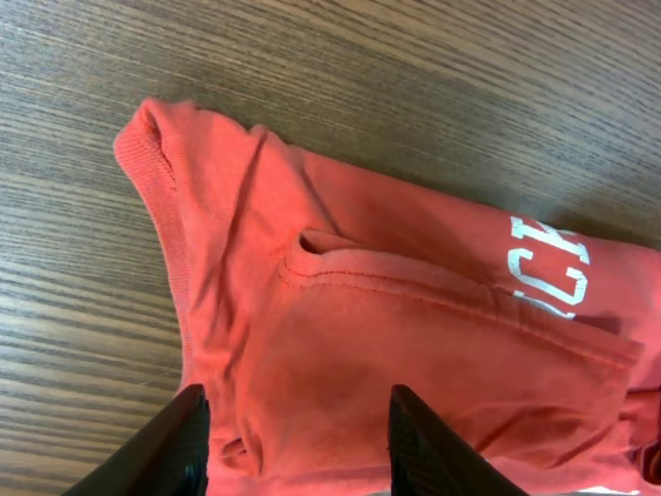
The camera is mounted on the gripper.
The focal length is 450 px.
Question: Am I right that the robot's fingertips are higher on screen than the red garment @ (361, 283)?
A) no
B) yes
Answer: A)

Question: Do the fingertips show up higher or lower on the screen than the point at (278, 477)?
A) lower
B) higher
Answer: B)

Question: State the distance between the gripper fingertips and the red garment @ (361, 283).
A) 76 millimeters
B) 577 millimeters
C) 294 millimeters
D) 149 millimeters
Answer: A)

